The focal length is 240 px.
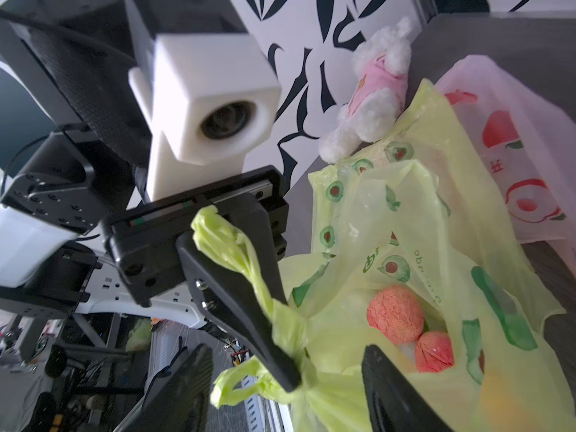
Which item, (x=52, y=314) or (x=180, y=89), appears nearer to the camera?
(x=180, y=89)

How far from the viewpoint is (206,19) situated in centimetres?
7.1

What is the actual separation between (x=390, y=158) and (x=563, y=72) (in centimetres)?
24.9

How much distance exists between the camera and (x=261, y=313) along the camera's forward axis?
0.108 metres

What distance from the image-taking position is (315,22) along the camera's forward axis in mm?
564

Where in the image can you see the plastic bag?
(446, 261)

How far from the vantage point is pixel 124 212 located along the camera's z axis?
0.388 feet

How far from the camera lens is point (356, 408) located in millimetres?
103

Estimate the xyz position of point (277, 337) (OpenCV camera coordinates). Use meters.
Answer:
(-0.005, 0.049, 0.104)

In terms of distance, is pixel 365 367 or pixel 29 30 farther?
pixel 29 30

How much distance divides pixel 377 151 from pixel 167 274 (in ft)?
1.335

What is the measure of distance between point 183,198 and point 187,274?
0.037m

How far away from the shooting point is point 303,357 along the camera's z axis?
106 mm

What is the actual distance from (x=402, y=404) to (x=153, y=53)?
0.108 metres

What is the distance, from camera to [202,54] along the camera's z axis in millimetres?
66

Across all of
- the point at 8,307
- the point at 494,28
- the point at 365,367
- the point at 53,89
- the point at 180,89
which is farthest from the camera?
the point at 494,28

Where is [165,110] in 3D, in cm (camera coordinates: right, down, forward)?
(-3.5, -2.8, 7.0)

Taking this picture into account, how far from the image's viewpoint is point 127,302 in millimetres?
389
